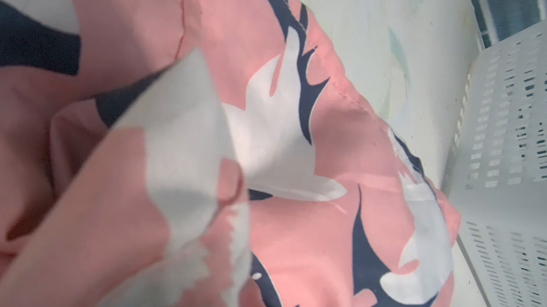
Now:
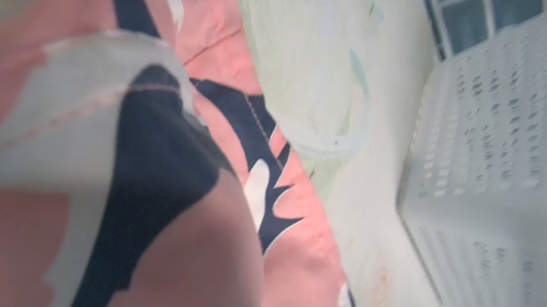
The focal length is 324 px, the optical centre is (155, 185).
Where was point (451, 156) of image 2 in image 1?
[502, 146]
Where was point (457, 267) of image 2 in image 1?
[511, 268]
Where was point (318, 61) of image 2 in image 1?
[355, 40]
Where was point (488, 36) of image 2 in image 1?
[540, 19]
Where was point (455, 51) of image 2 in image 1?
[502, 38]
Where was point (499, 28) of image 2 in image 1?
out of view
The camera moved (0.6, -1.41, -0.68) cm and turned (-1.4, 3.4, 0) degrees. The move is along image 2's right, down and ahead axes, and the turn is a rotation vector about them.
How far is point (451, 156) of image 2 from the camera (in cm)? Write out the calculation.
Match in image 1: (502, 146)
Lens distortion: small
Corrected for the turn = (502, 146) rotated by (1.4, -3.4, 0) degrees = (464, 140)
Parallax in y = 140 − 156 = -16 px
Pixels from centre = 140 − 185 = -45 px
Depth = (focal length × move down − pixels from centre × move ahead) / parallax = (324 × (-1.41) − (-45) × (-0.68)) / (-16) = (-456.84 − 30.6) / (-16) = -487.44 / (-16) = 30.5 cm
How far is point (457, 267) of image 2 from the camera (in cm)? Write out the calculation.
Match in image 1: (511, 268)
Lens distortion: small, but non-square pixels can throw off triangulation
Depth by eye ≈ 32.8 cm
